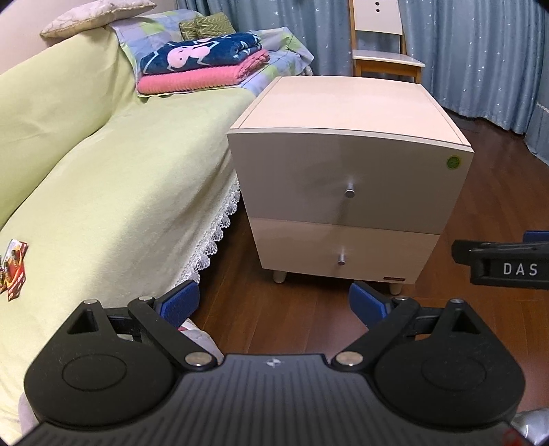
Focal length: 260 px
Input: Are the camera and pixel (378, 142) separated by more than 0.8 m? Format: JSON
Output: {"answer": false}
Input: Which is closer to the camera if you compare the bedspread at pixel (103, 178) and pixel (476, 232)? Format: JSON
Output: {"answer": "bedspread at pixel (103, 178)"}
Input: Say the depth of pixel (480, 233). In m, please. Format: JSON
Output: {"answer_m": 0.730}
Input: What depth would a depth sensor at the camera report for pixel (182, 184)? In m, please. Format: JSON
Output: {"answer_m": 0.505}
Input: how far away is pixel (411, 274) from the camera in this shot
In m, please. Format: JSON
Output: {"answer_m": 0.549}
